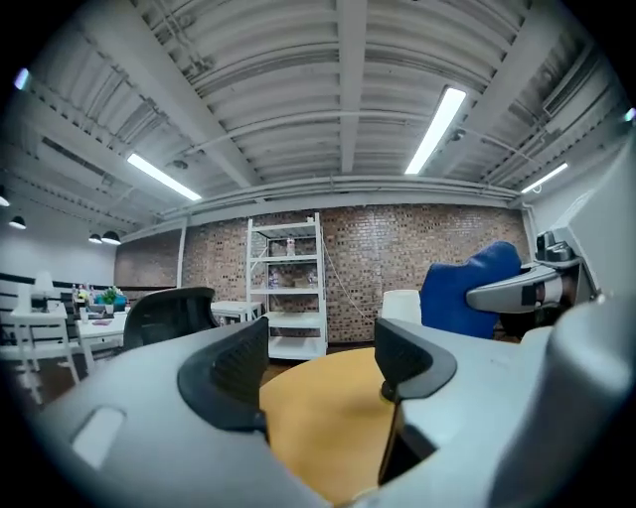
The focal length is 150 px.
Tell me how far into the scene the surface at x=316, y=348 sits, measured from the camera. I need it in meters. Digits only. 1.803
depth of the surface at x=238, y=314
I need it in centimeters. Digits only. 185.9
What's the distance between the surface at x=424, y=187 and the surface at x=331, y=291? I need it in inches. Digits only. 90.4
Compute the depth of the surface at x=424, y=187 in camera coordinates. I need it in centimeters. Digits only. 206.3
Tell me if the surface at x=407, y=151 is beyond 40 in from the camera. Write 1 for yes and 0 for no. 1
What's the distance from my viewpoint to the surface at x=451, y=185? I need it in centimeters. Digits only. 200.2
